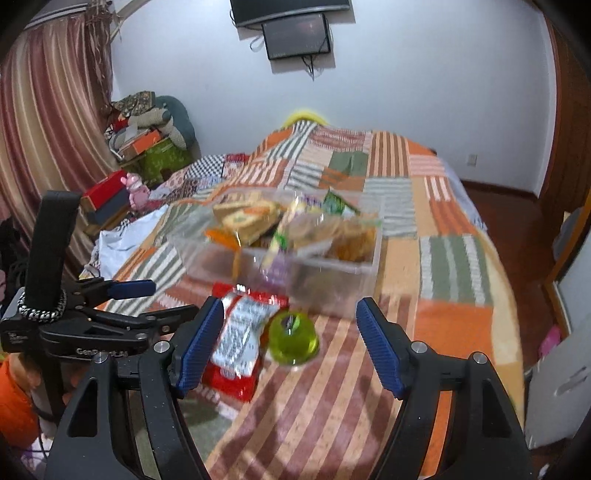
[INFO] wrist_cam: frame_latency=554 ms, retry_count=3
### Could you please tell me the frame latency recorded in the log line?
The recorded frame latency is 554 ms.

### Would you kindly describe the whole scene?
A black gripper with blue pads reaches over a bed in a bedroom, where a clear plastic container of packaged snacks sits with a red packet and a round green item beside it. Striped curtains hang on the left, and a pile of belongings, including soft toys, sits near the far side of the bed. A dark screen is mounted on the pale wall behind.

### Answer this for the image: the red snack packet located at (240, 332) closer to the camera than the spot at pixel (246, 431)? Reply YES or NO.
NO.

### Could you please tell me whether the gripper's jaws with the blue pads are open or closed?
They are open.

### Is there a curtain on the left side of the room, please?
Yes, there is.

